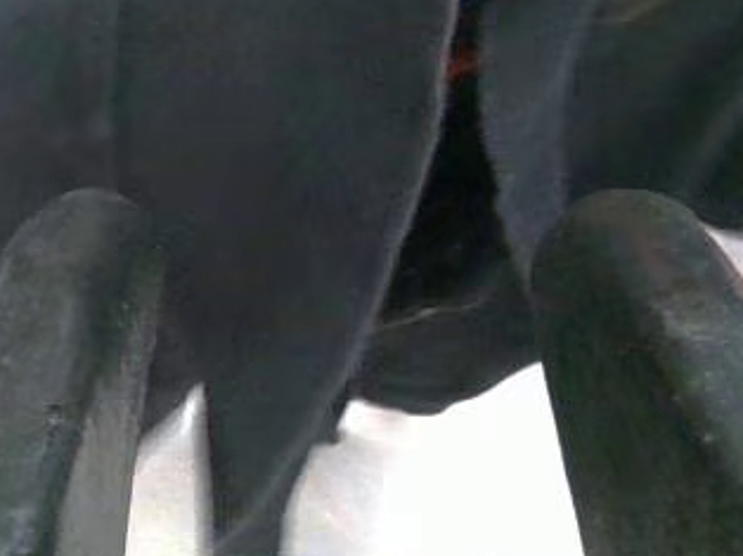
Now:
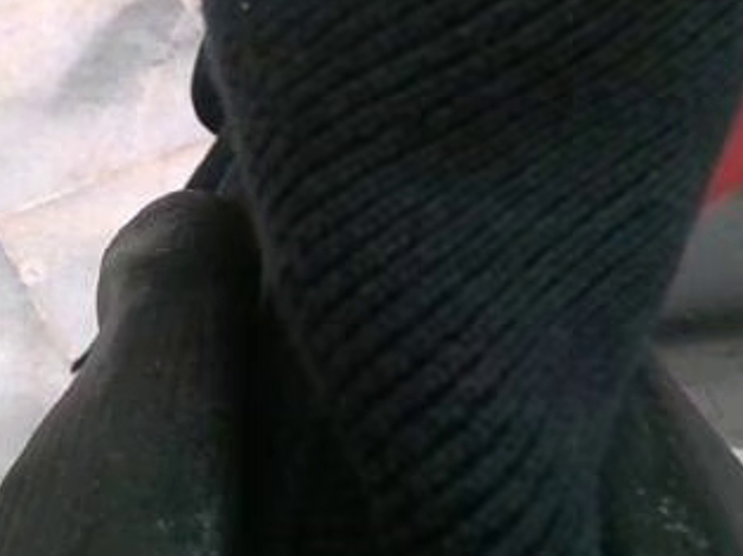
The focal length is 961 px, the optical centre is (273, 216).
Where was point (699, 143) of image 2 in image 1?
on the gripper
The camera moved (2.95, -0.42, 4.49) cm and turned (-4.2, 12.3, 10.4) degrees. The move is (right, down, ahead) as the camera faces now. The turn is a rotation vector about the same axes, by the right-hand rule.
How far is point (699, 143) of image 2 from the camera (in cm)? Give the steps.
Match in image 1: it moves with the camera, so can't triangulate
Depth by eye ≈ 5.9 cm
